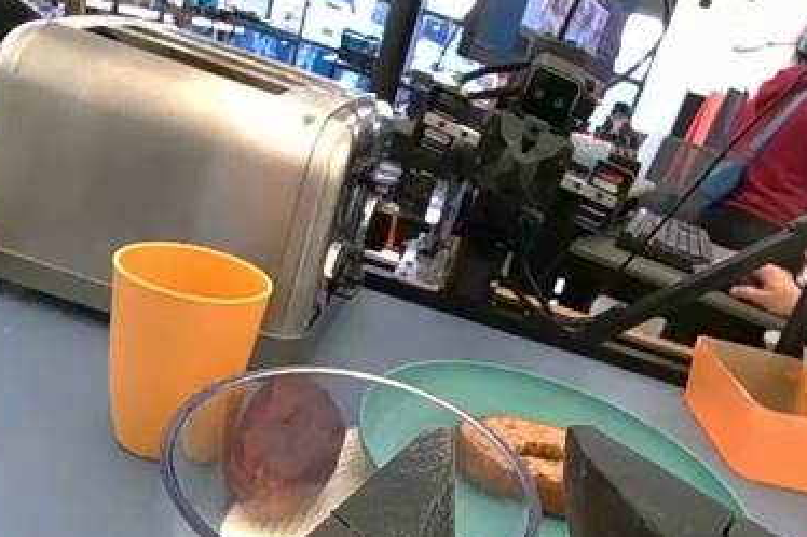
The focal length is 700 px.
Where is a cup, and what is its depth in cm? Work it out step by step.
Pixel: (186, 361)
Edges: (111, 350), (251, 350)
Size in pixels = 251 − 111 = 140 px
Physical size ≈ 6.9 cm
Depth = focal length × physical size ÷ size in pixels = 700 × 6.9 ÷ 140 = 34.5 cm
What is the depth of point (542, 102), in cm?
60.1
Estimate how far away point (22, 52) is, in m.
0.45
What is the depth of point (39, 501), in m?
0.33
